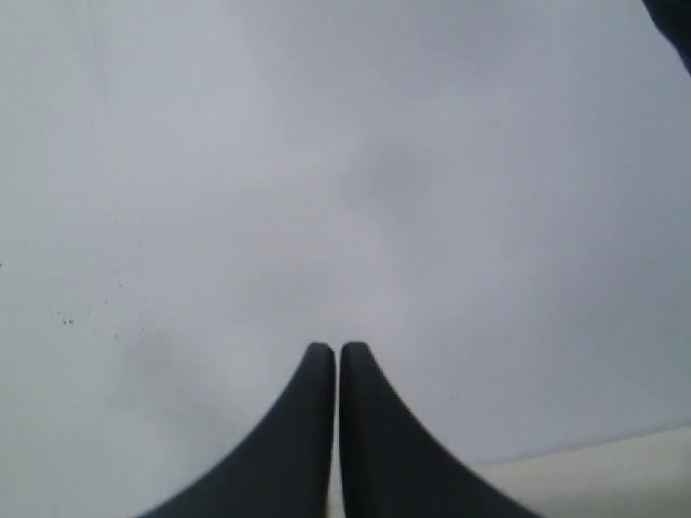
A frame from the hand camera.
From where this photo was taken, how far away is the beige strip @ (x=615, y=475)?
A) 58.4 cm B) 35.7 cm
A)
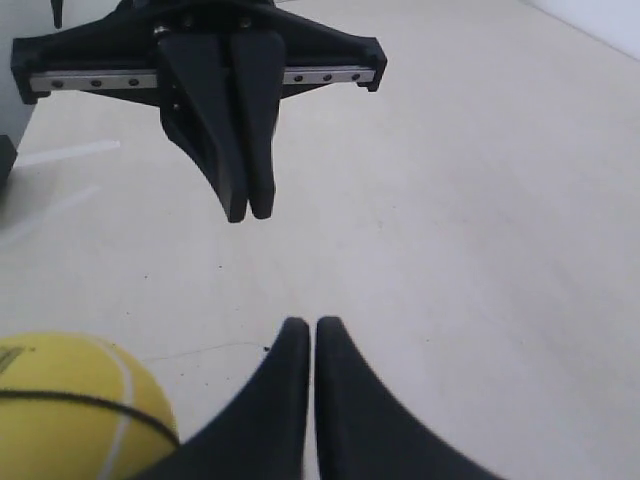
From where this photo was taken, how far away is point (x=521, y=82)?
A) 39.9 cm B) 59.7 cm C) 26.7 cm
B)
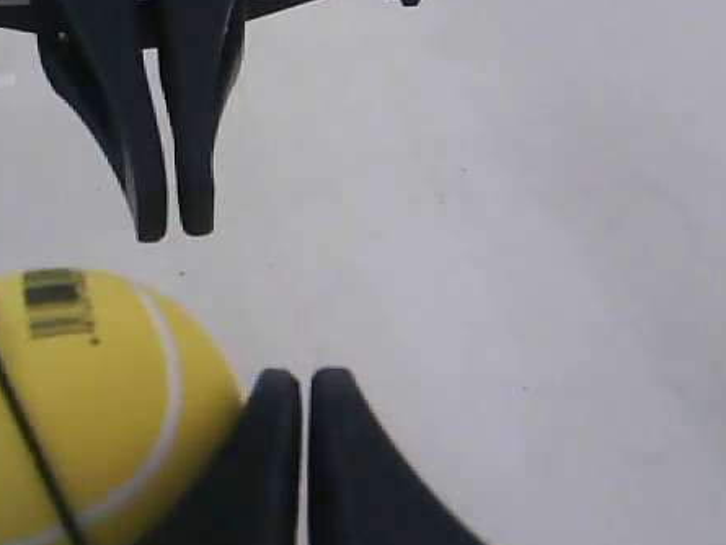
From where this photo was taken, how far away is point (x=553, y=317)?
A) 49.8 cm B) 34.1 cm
B)
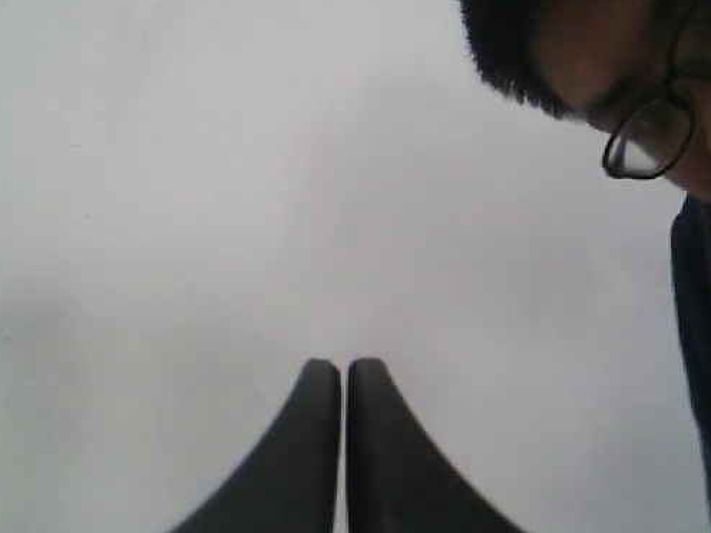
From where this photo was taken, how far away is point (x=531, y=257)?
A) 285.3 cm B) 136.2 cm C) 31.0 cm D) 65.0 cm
D)
